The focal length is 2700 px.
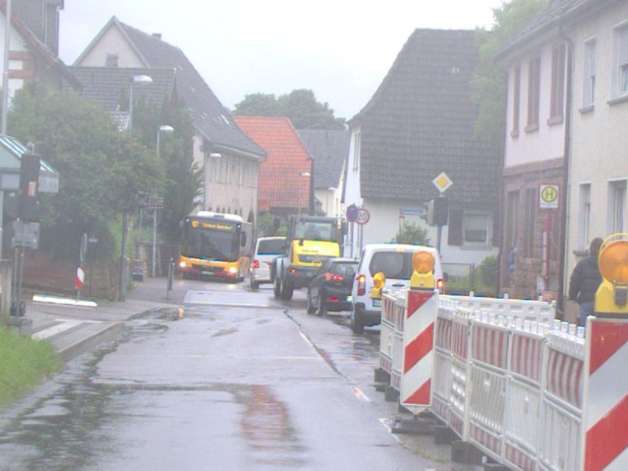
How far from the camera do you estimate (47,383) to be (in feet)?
96.7

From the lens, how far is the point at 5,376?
26750 millimetres

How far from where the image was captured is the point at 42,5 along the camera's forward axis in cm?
7350

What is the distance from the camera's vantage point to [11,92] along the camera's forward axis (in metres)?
68.5
